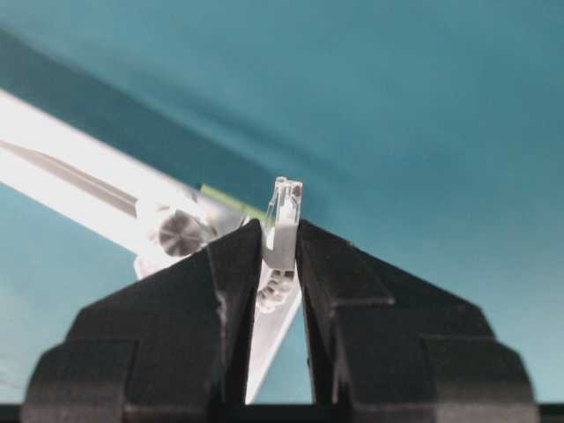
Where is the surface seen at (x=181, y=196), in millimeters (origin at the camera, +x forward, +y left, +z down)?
(195, 33, -8)

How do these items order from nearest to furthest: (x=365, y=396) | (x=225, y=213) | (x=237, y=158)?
1. (x=365, y=396)
2. (x=225, y=213)
3. (x=237, y=158)

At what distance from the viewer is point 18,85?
0.24 m

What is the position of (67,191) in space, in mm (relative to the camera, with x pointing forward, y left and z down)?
(202, 74, -10)

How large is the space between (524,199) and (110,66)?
0.17 meters

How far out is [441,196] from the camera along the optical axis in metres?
0.22

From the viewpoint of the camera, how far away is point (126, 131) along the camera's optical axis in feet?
0.76

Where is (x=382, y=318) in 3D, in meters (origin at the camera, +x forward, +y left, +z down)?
(0.083, -0.015, 0.014)

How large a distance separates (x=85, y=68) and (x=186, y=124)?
1.95 inches

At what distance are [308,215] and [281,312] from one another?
1.73 inches

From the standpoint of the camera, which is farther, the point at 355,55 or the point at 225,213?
the point at 355,55

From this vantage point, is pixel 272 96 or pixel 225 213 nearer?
pixel 225 213

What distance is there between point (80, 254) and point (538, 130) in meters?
0.19

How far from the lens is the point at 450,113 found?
22.4 cm

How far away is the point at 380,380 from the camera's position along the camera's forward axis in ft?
0.23

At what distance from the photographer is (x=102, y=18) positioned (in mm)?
239

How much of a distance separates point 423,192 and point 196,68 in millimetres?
104

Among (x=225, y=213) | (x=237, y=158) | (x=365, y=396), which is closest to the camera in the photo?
(x=365, y=396)

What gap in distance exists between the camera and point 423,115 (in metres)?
0.22

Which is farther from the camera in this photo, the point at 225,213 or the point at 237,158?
the point at 237,158

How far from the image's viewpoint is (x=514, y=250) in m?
0.22

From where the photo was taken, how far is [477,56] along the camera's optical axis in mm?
225

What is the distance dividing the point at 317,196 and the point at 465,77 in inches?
2.93
